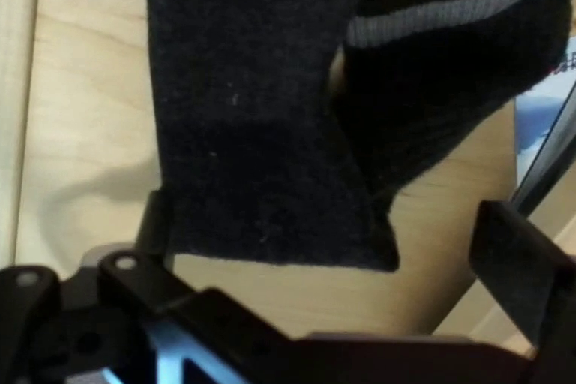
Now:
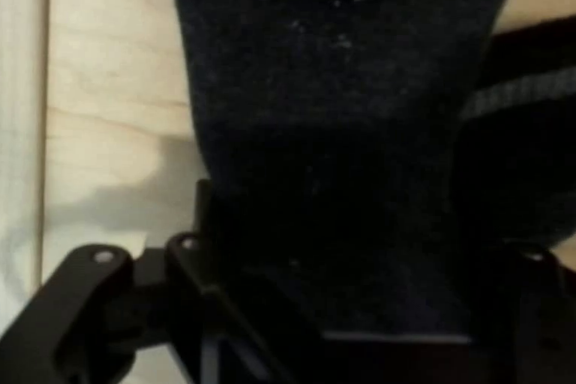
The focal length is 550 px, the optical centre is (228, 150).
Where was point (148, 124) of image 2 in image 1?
[117, 33]
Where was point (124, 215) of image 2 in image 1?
[95, 113]
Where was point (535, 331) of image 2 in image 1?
on the gripper
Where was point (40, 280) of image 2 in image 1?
[21, 167]
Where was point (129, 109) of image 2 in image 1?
[103, 20]
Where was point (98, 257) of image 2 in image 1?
on the gripper
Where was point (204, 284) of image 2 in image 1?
on the gripper
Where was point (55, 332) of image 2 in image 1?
on the gripper
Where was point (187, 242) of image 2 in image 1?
on the gripper
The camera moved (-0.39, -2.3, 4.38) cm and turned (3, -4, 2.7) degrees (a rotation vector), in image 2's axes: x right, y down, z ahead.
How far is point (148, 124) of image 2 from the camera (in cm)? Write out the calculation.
Same point in image 1: (117, 33)
Lens distortion: small
Corrected for the turn = (117, 33) rotated by (-3, 4, -2.7) degrees = (153, 68)
Disparity in y = 68 - 124 = -56 px
Pixels from centre = 68 - 150 = -82 px
Depth = (focal length × move down - pixels from centre × move ahead) / disparity = (550 × (-2.3) - (-82) × 4.38) / (-56) = (-1265 - (-359.16)) / (-56) = -905.84 / (-56) = 16.2 cm
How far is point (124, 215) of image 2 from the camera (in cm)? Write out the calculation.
Same point in image 1: (95, 113)
Lens distortion: small
Corrected for the turn = (95, 113) rotated by (-3, 4, -2.7) degrees = (134, 147)
Disparity in y = 147 - 215 = -68 px
Pixels from centre = 147 - 150 = -3 px
Depth = (focal length × move down - pixels from centre × move ahead) / disparity = (550 × (-2.3) - (-3) × 4.38) / (-68) = (-1265 - (-13.14)) / (-68) = -1251.86 / (-68) = 18.4 cm
